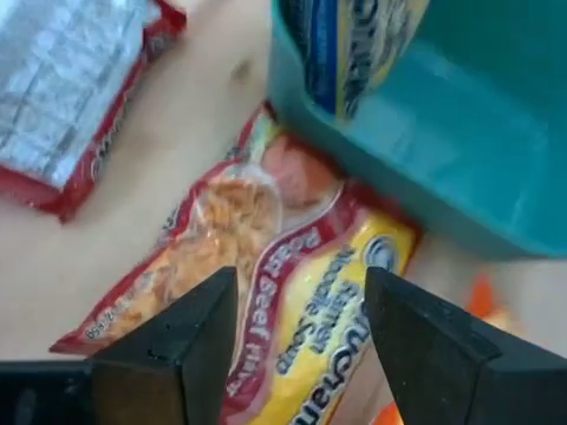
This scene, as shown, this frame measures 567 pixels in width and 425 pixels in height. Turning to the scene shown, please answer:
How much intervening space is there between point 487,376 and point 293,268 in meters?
0.120

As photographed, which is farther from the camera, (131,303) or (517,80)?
(517,80)

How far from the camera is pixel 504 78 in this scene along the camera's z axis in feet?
0.835

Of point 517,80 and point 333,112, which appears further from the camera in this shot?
point 517,80

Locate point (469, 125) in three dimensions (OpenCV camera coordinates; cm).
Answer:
(12.3, -5.7, 25.7)

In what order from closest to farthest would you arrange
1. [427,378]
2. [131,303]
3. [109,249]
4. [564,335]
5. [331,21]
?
[427,378]
[131,303]
[331,21]
[109,249]
[564,335]

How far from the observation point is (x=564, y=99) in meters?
0.249

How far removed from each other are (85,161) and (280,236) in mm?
99

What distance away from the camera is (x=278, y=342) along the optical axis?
0.161 metres

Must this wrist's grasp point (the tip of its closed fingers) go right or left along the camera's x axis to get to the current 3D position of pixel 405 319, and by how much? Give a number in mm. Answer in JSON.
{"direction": "right", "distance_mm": 20}

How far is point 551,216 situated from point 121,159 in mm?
243

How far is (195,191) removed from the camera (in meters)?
0.171

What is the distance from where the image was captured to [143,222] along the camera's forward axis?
0.190 m

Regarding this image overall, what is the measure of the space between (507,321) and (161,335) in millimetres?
190

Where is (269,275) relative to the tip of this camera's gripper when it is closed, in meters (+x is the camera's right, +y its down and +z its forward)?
(-0.012, 0.008, 0.060)

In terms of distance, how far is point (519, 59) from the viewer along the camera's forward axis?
243 mm

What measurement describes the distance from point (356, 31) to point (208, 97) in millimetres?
94

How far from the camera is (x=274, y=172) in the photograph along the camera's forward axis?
176mm

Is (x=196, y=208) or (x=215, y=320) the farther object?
(x=196, y=208)

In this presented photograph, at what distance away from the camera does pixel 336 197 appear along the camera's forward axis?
0.623 feet

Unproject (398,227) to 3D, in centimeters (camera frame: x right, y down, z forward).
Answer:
(6.0, 0.8, 20.1)

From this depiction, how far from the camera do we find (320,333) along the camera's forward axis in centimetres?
17.0

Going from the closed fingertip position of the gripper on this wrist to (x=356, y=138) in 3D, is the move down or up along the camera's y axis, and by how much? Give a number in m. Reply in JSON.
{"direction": "up", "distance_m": 0.054}

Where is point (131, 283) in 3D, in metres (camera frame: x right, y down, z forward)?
(-0.059, 0.028, 0.145)

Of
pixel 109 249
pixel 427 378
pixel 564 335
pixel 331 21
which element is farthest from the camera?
pixel 564 335

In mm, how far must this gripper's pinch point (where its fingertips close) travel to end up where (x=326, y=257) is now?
74
